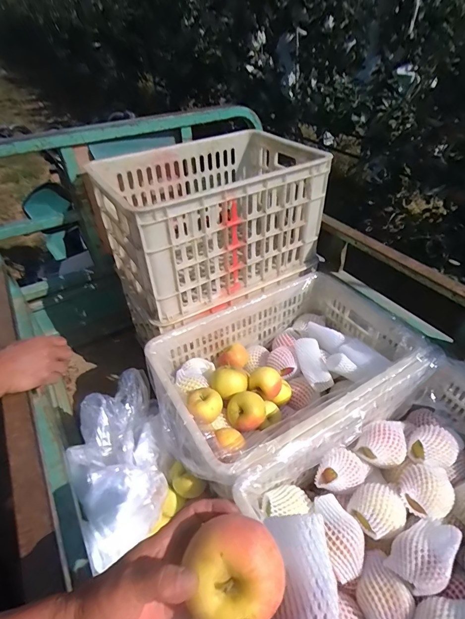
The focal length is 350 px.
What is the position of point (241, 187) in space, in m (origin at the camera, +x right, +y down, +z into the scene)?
(0.019, -0.256, 0.742)

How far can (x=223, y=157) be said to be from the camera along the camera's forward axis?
101.5cm

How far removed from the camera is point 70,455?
2.231 ft

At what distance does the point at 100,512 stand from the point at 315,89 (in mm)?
2524

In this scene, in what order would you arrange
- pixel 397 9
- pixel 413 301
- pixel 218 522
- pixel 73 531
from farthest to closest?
1. pixel 397 9
2. pixel 413 301
3. pixel 73 531
4. pixel 218 522

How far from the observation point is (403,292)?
5.174ft

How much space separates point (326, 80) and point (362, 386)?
2.200 metres

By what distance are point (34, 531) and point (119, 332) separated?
2.690 ft

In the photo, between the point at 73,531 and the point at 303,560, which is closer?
the point at 303,560

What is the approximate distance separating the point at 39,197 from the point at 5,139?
83.8cm

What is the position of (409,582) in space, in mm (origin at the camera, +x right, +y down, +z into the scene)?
(254, 391, 507)

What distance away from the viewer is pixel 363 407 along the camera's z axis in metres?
0.657

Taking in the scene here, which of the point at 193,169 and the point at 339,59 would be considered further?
the point at 339,59

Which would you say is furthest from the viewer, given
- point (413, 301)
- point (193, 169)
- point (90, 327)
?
point (413, 301)

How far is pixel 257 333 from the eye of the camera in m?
0.959

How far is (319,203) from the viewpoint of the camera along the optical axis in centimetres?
89.2

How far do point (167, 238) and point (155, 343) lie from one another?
0.235 meters

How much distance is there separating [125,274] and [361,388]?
2.131ft

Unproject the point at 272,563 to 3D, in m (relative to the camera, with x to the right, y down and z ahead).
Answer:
(0.030, 0.189, 0.262)

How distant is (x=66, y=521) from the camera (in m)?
0.534

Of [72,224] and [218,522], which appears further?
[72,224]

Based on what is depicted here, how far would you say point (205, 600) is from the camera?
0.827 ft

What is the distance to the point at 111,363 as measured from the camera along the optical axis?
1.125 meters
